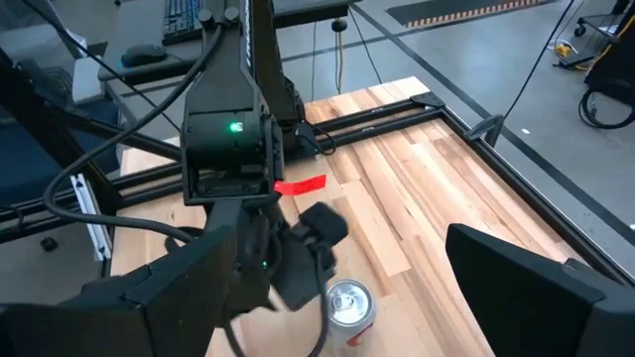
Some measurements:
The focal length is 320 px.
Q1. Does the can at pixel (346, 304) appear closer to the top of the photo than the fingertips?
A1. no

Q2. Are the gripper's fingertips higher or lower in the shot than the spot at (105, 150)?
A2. lower

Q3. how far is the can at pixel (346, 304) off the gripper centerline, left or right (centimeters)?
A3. 2.4 to the right

